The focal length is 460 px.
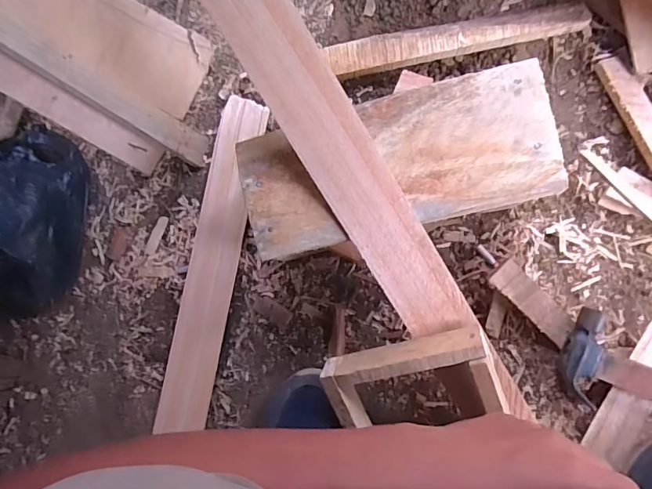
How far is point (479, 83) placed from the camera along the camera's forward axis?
39.2 cm

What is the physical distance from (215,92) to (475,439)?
18.62 inches

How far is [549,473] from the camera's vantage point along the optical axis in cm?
28.4

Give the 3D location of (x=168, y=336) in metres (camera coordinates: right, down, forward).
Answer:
(-0.186, 0.109, 0.538)

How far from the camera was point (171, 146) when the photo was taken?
0.512 m

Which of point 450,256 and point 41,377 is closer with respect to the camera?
point 450,256

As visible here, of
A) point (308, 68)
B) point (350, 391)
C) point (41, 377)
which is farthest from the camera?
point (41, 377)

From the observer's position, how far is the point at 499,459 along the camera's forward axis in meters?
0.293

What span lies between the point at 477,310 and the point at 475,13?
1.099 ft

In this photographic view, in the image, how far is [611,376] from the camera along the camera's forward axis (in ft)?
1.428

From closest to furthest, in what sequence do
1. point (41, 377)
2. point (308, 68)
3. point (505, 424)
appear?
1. point (505, 424)
2. point (308, 68)
3. point (41, 377)

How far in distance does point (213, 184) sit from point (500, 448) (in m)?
0.399

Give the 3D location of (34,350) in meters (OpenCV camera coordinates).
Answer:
(-0.361, 0.132, 0.565)

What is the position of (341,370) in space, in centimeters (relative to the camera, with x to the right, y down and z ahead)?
(1.4, 11.6, 42.2)

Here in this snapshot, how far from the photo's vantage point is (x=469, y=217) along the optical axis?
1.657ft

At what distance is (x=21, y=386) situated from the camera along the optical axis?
551 millimetres

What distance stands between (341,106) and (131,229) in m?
0.318

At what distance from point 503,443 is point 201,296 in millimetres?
346

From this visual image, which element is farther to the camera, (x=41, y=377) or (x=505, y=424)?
(x=41, y=377)

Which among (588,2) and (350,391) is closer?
(350,391)

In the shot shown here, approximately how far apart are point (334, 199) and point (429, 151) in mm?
92

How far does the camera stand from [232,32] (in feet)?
1.167

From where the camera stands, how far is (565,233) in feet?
1.595
